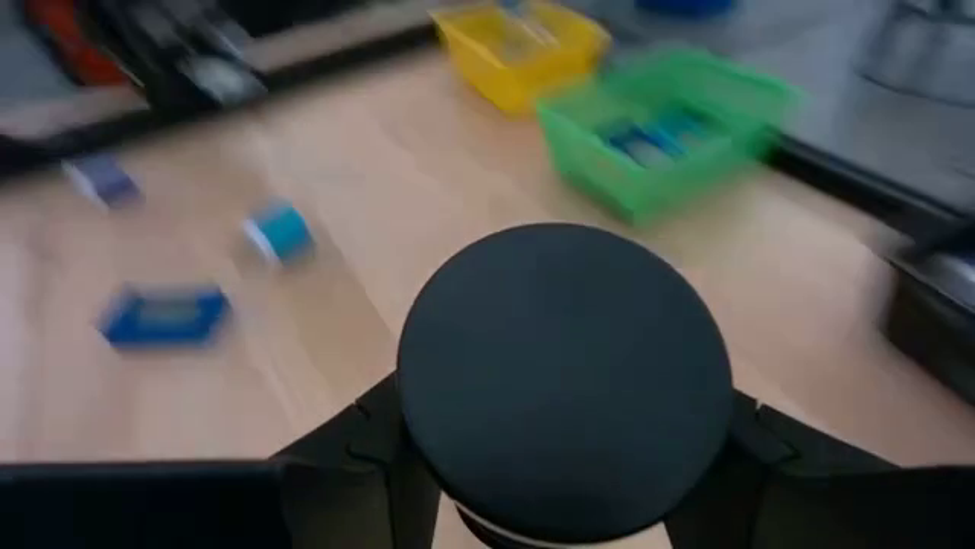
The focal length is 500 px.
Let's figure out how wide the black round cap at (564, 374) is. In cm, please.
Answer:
4.4 cm.
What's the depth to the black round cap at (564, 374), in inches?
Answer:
2.6 in.
